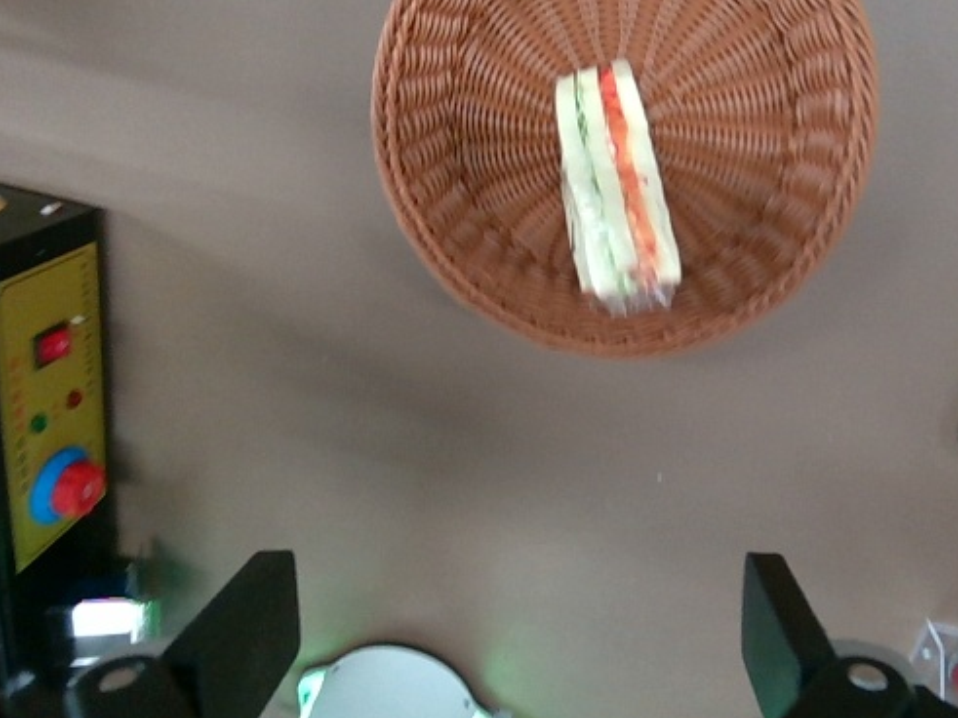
jaw tips to the sandwich located at <619, 192> forward along the gripper's axis:
26.9 cm
jaw tips to the round reddish-brown basket located at <455, 215> forward along the gripper's axis:
35.1 cm
end effector line-up move for the round reddish-brown basket located at <455, 215>:
left by 7.0 cm, up by 6.4 cm
the sandwich located at <619, 192> L/R of the gripper:
right
